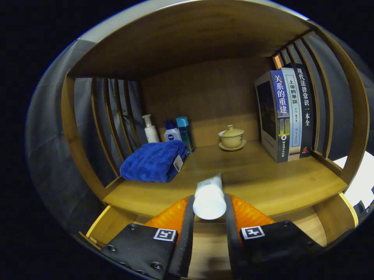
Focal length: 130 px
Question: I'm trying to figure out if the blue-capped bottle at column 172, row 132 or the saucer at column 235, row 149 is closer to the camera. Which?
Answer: saucer

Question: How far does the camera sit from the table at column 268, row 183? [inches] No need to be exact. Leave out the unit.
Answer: 10

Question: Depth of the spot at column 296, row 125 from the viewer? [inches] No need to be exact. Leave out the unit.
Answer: 10

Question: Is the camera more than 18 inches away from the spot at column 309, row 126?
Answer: no

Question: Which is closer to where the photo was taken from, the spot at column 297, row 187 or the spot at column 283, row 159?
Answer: spot at column 297, row 187

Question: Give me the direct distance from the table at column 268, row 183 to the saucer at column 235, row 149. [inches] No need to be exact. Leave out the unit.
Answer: 9

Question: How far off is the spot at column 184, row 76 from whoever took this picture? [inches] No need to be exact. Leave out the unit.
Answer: 20

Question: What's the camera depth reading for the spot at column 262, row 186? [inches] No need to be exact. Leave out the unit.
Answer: 9

